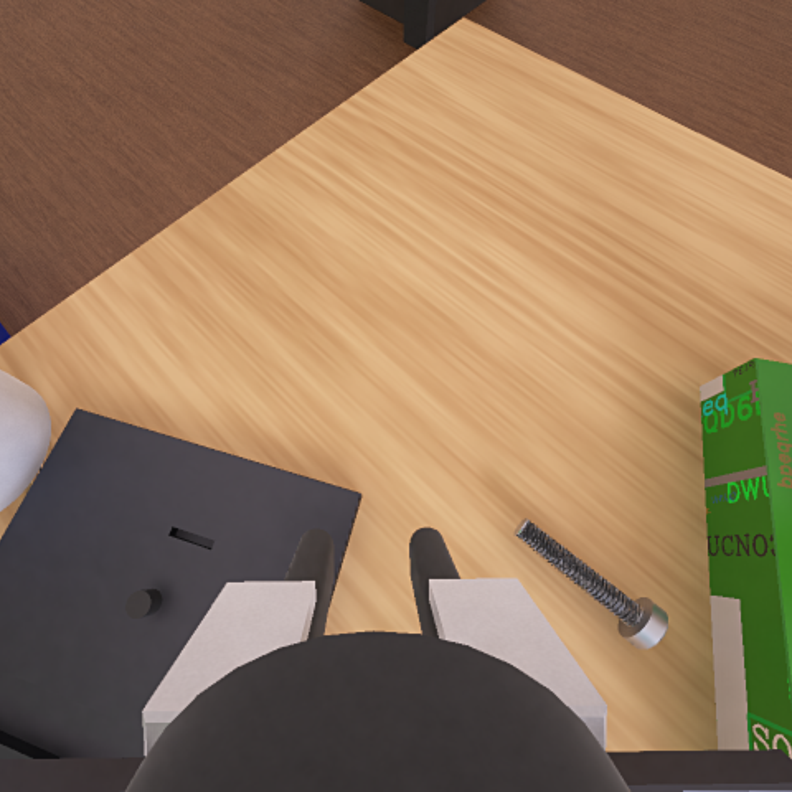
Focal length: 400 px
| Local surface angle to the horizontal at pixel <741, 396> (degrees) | 90 |
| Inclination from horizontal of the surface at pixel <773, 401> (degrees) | 0 |
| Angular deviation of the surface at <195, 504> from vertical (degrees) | 90 |
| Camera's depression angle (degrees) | 69 |
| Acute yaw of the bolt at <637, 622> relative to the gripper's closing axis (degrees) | 41 |
